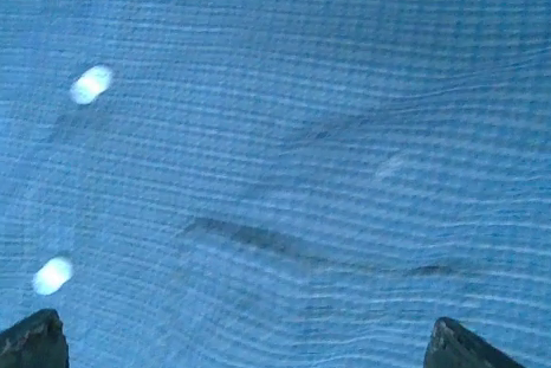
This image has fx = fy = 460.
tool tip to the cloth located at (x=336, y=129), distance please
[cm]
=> Roughly 9.3 cm.
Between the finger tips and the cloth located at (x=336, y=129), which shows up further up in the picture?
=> The cloth located at (x=336, y=129).
